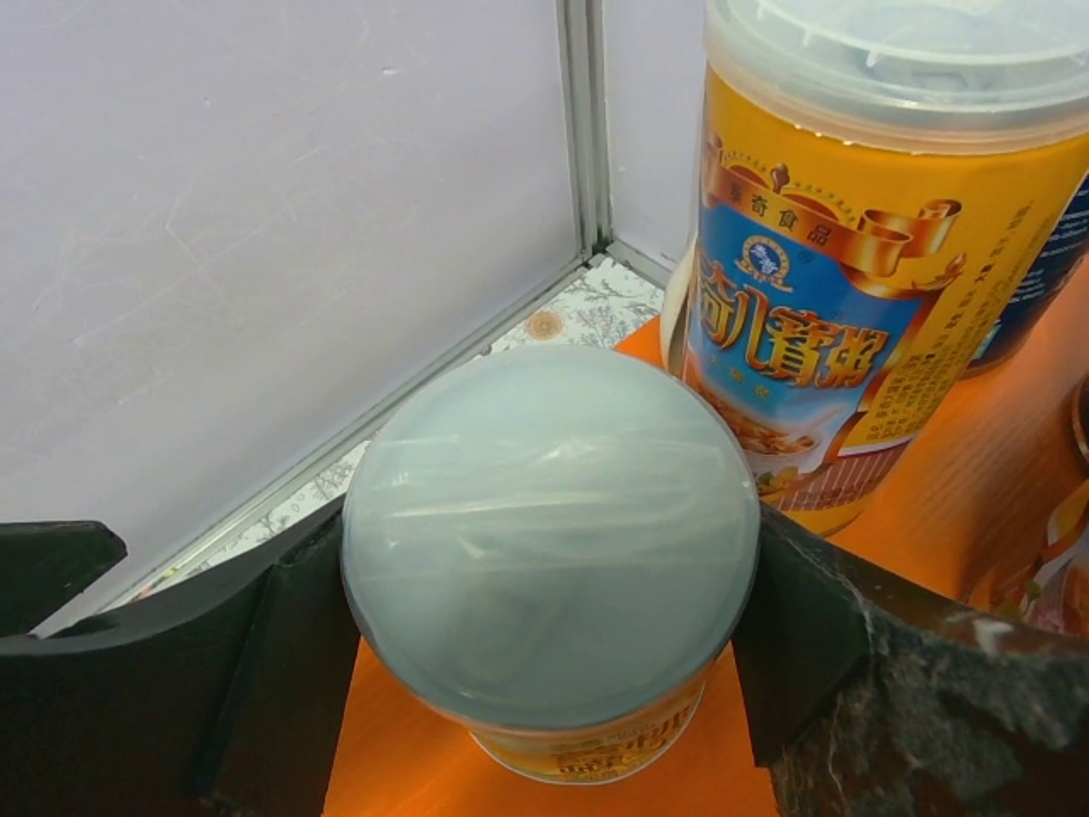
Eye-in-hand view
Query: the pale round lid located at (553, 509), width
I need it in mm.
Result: Around 71 mm, I'd say.
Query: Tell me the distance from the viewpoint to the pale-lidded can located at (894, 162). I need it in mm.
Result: 92 mm, roughly.
